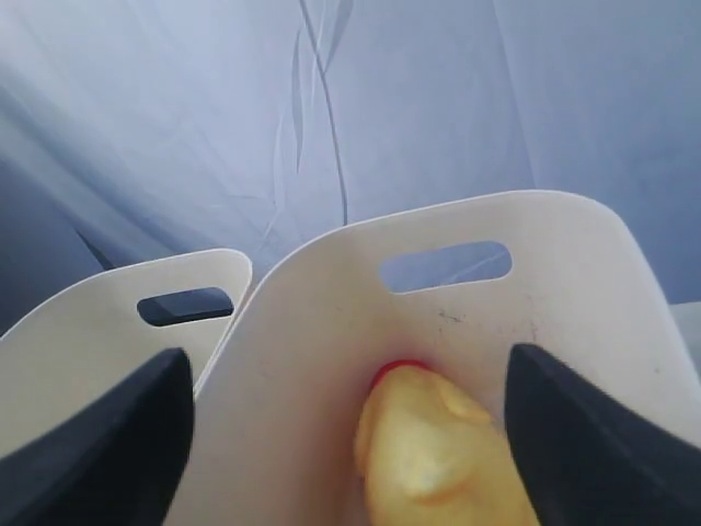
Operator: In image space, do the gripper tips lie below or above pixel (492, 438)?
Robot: above
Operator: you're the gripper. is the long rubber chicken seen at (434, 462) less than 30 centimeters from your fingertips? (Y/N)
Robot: Y
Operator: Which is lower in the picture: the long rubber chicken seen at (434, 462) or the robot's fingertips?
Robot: the long rubber chicken seen at (434, 462)
